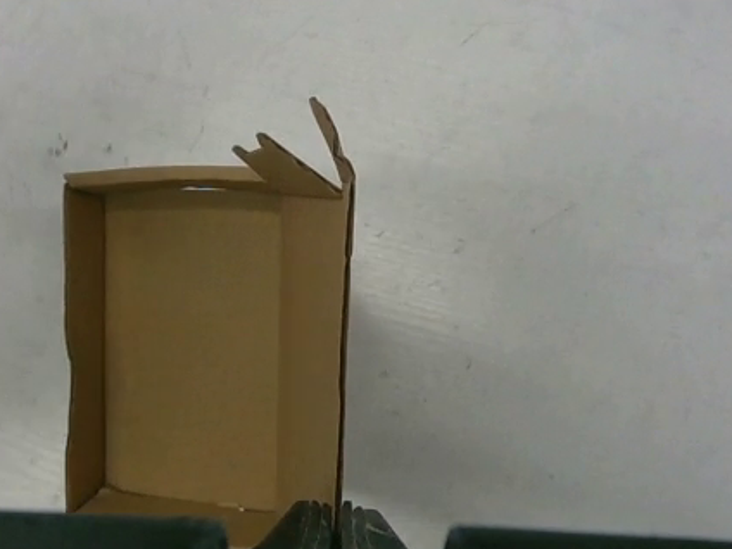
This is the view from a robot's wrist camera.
1. Find the distance between point 458,44 and the camera. Answer in m.
Roughly 0.322 metres
2. Depth estimate for point 118,4, please. Answer in m.
Roughly 0.335 metres
3. How far apart, point to point, are point 12,211 and point 458,44, in m?
Roughly 0.234 metres
4. How far is point 318,140 to point 674,311, in m?
Roughly 0.177 metres
5. Estimate the distance from the camera to point 674,311. Answer in m.
Roughly 0.303 metres
6. Camera-to-point 708,92 range, in m?
Roughly 0.313 metres
